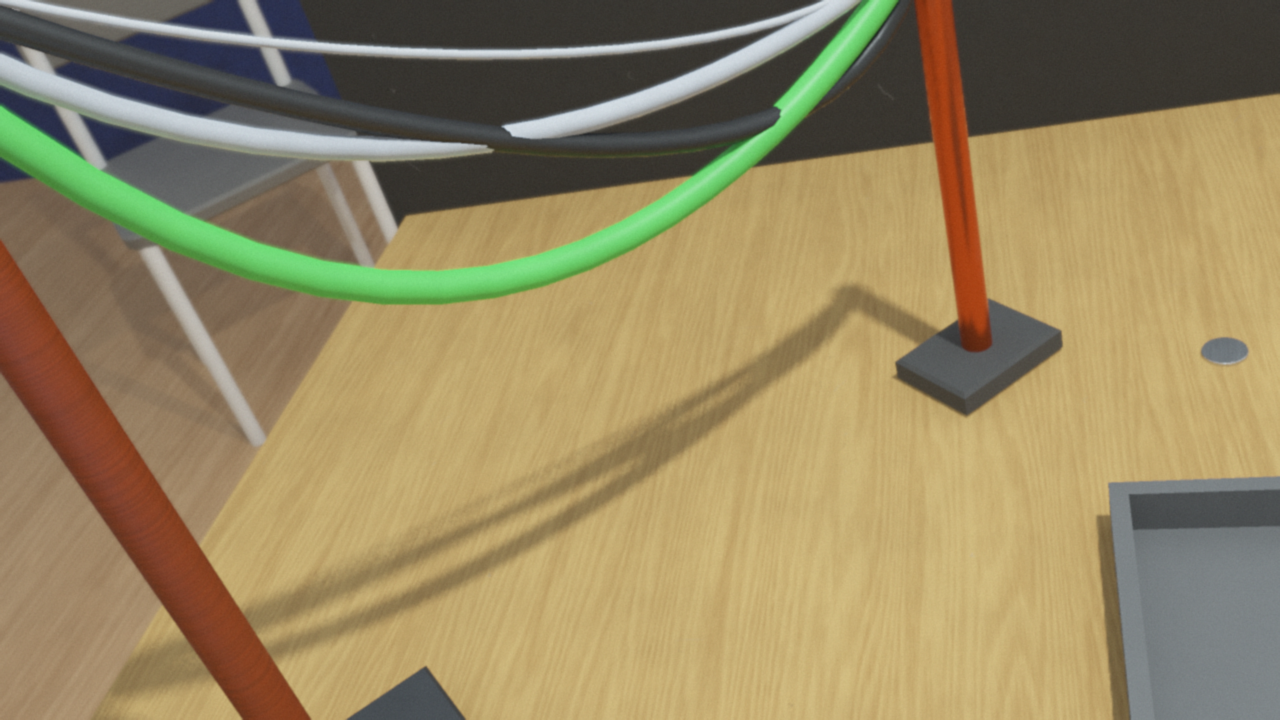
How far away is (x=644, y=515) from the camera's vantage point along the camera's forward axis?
643 mm

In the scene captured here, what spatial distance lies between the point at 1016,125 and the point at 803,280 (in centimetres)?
20.5

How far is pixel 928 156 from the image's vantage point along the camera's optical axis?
2.820 feet

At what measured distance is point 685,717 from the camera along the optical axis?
0.534 meters

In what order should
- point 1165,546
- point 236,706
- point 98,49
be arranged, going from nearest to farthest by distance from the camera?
point 98,49 < point 236,706 < point 1165,546

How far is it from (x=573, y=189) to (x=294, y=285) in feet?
1.755

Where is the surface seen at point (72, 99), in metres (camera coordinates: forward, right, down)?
(0.373, -0.169, -0.078)

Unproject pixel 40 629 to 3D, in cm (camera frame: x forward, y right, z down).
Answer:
(202.7, -97.2, 43.7)

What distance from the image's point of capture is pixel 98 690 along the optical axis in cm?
187.4

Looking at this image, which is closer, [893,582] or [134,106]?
[134,106]

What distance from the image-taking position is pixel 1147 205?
746 millimetres

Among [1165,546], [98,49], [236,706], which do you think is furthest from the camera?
[1165,546]

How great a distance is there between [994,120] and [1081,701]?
1.559ft

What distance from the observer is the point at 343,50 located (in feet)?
1.361

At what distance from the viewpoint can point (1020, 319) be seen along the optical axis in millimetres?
667

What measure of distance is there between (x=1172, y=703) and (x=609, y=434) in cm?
32.9

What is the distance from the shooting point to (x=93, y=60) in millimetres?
372

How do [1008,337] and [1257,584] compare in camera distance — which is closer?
[1257,584]

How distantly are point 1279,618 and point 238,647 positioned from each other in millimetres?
404

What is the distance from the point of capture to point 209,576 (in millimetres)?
455

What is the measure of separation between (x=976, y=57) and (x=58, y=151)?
0.619 m

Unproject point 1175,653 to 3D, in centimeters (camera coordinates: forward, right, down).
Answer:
(49.3, 21.1, 11.6)

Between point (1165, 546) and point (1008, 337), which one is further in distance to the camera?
point (1008, 337)
